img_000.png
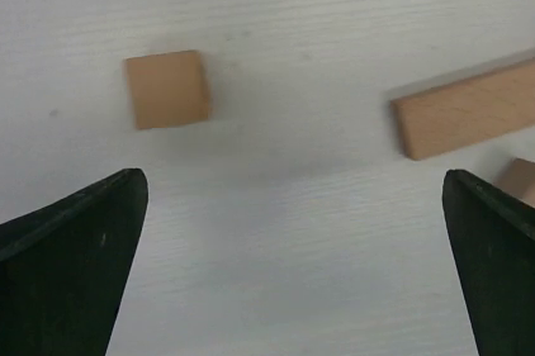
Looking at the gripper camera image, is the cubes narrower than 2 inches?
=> Yes.
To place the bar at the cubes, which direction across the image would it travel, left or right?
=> left
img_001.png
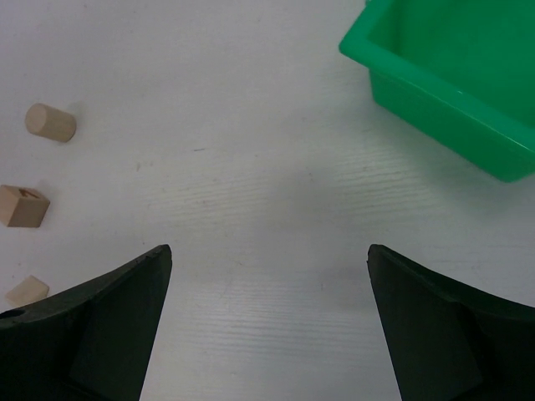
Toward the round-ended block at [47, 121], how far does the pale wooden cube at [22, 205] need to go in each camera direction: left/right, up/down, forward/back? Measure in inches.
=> right by 1.1, up by 2.9, back by 0.3
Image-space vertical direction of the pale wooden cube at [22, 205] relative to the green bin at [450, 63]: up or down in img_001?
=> down
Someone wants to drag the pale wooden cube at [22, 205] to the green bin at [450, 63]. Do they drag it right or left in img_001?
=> right
